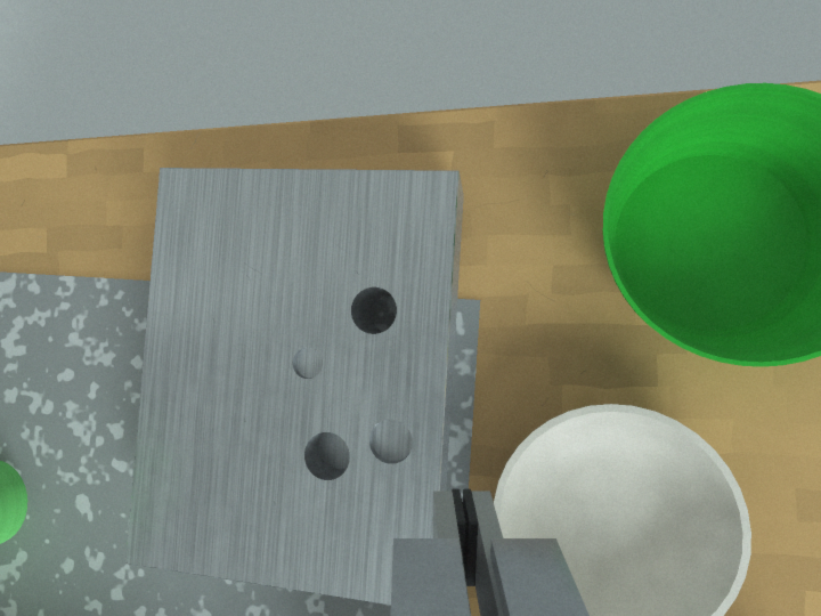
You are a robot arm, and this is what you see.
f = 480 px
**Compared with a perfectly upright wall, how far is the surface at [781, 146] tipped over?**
20 deg

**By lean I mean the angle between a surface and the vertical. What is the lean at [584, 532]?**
90 deg

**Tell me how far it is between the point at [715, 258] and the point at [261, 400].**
8.2 inches

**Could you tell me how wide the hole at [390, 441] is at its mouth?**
0.7 inches

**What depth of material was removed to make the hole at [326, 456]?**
0.7 inches

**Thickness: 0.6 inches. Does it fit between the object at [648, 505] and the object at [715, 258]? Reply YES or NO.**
YES

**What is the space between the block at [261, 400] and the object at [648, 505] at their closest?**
0.9 inches

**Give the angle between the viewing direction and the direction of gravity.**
10 deg

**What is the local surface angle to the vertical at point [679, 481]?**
47 deg

